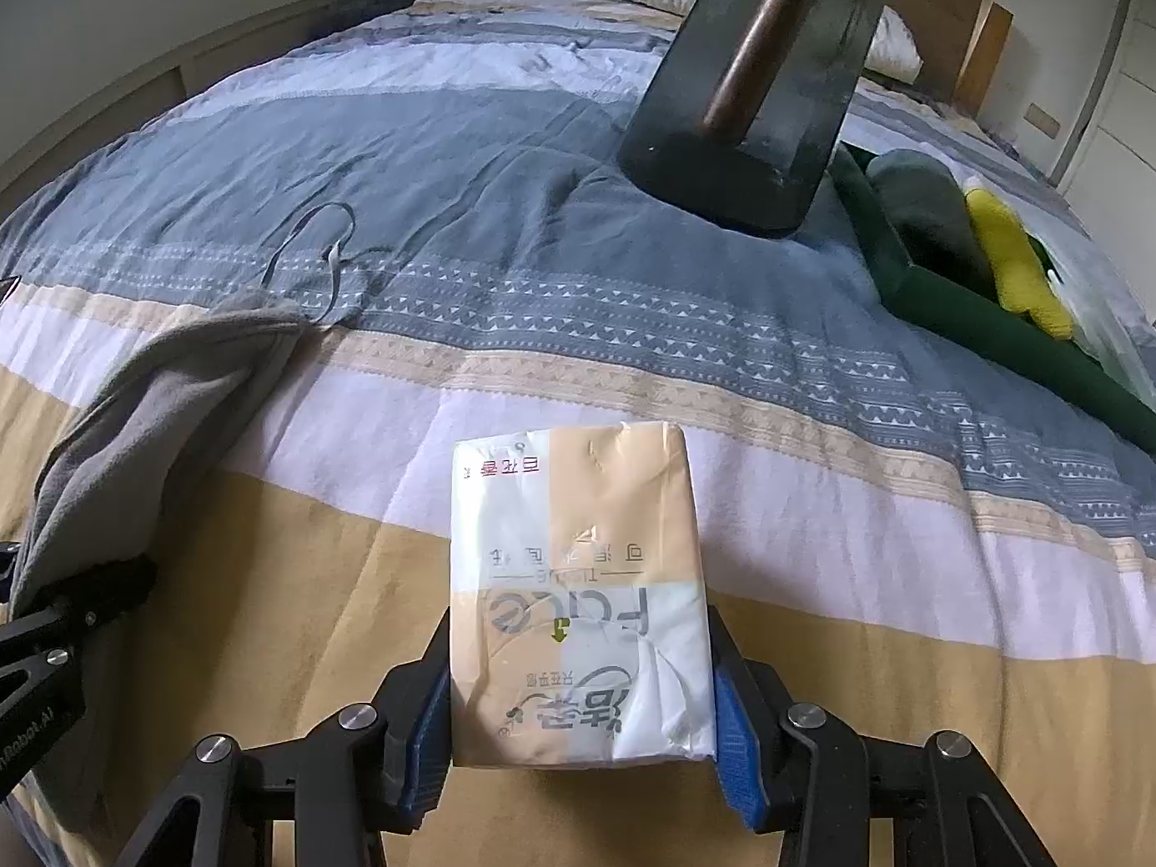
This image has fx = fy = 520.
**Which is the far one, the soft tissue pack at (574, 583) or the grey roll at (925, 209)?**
The grey roll.

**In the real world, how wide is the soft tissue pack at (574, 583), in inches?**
1.9 in.

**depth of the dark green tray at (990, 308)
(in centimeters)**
20.2 cm.

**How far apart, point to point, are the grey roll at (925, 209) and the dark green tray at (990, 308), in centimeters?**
7.5 cm.

